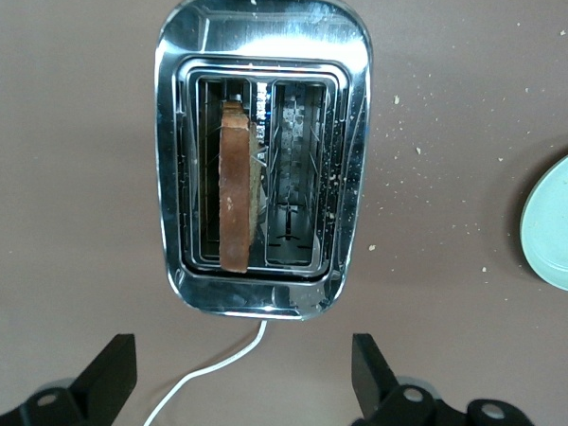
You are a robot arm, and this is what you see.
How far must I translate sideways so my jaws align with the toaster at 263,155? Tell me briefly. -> Estimate: 0.7 cm right.
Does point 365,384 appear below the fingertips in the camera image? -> Yes.
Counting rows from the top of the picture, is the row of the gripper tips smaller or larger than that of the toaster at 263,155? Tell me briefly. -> The row number is larger for the gripper tips.
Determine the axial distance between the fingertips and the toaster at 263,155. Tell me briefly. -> Close to 10.6 cm.
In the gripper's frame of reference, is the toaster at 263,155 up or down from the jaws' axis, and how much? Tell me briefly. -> Just 8.7 cm up.
